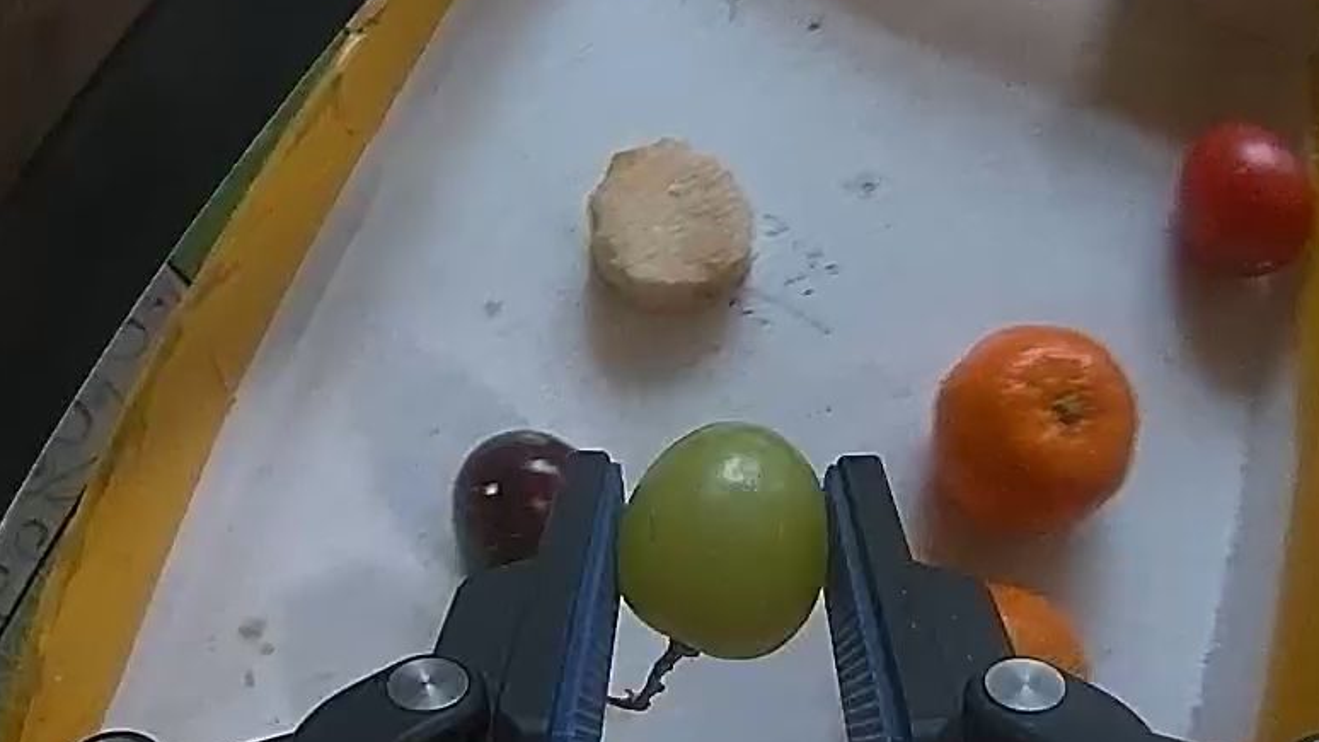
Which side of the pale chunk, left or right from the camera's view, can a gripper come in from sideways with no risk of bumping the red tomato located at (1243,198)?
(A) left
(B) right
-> (A)
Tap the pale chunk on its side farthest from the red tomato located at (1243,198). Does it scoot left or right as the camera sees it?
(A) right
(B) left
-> (A)
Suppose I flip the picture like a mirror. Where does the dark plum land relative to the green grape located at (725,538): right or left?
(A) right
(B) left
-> (A)
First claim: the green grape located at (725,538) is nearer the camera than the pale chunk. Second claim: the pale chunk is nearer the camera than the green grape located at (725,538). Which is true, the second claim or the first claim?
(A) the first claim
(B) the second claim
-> (A)
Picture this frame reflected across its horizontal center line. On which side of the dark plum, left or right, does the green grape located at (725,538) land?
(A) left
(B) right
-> (B)
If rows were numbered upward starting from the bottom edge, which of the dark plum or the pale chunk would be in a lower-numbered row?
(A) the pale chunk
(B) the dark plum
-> (B)
